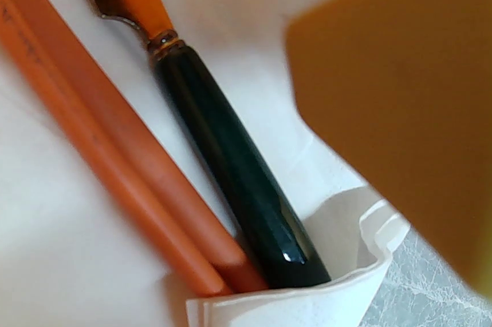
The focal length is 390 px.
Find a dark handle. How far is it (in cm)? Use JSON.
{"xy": [275, 234], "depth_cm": 8.5}
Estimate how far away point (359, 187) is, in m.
0.111
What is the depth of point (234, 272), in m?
0.084
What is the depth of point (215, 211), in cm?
8.7
